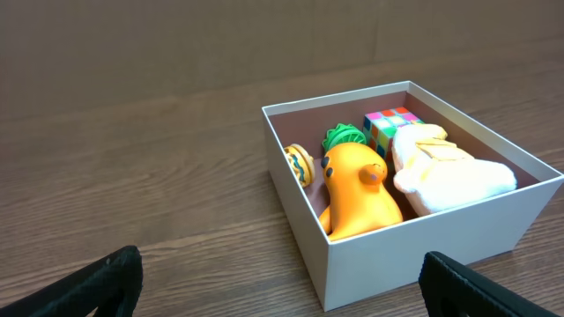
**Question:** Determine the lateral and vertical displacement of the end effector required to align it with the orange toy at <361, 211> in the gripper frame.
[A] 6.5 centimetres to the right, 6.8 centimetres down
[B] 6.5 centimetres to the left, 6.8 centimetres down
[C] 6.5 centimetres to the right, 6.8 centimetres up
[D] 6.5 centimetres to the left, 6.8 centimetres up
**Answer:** A

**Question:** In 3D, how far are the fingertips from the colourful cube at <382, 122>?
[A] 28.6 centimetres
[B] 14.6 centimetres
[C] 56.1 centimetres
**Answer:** A

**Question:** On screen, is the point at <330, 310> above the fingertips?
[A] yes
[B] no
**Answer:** B

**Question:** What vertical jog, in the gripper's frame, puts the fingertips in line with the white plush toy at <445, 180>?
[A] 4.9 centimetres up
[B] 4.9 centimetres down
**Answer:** B

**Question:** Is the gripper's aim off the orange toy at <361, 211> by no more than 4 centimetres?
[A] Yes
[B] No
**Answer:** B

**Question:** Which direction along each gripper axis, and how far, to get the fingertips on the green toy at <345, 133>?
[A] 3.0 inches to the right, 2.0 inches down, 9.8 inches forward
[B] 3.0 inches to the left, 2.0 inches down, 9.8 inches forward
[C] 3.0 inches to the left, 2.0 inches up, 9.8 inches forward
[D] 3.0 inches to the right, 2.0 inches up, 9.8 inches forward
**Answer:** A

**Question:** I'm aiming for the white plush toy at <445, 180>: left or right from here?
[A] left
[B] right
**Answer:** B

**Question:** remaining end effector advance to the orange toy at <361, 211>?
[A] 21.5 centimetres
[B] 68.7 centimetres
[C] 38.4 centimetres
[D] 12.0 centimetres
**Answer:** D

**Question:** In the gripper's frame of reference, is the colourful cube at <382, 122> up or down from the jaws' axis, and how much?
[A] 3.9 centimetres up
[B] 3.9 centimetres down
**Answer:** B

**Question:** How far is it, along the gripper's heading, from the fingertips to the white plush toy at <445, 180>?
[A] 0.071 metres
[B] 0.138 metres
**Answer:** B

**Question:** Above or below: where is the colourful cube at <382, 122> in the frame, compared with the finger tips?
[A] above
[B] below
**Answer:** A

